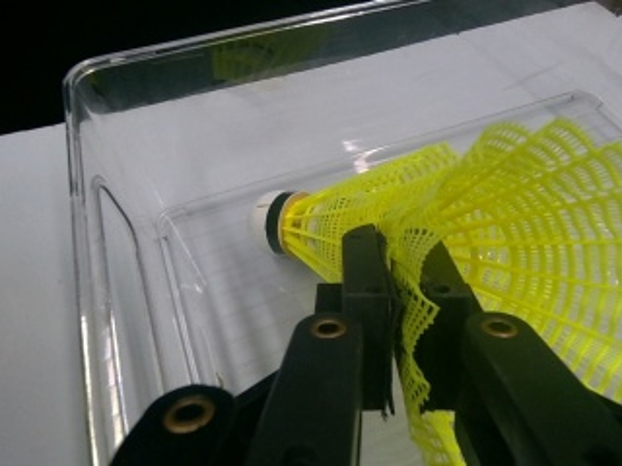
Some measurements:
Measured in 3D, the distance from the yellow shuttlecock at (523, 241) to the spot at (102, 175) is 190 millimeters.
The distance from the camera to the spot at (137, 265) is 184 millimeters.
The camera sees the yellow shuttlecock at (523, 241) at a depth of 124 millimeters.
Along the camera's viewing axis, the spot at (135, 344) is 165 millimeters out.
